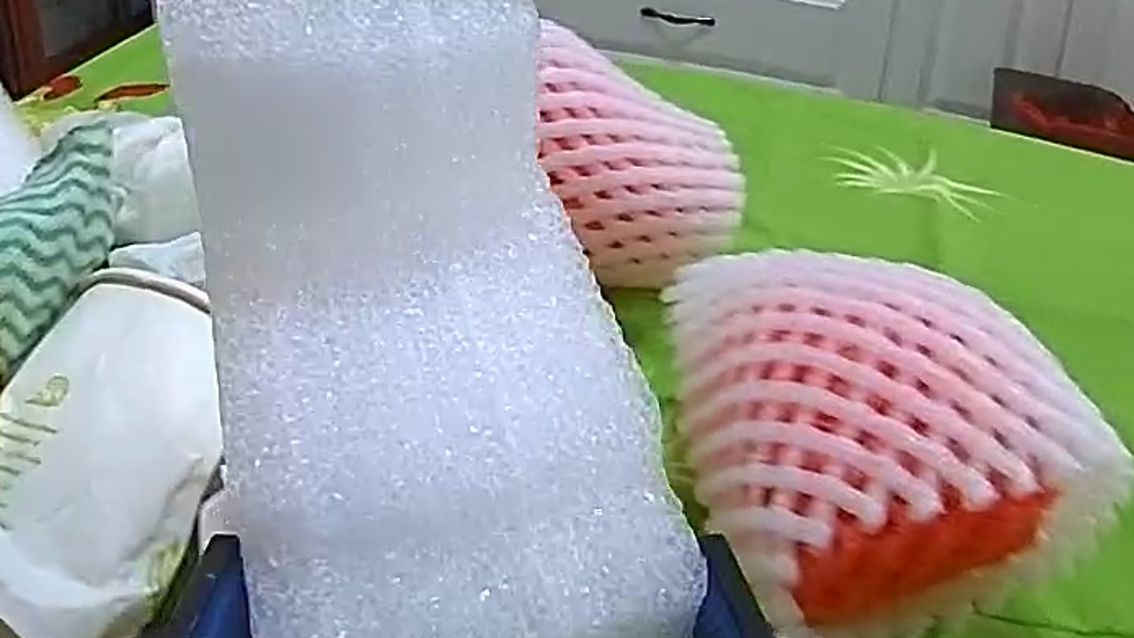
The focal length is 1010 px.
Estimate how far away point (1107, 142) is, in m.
1.220
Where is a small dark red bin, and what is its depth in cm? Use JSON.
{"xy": [1061, 110], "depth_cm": 130.9}
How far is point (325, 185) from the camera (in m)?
0.129
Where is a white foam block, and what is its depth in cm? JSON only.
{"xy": [472, 552], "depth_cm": 10.9}
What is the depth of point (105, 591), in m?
0.169
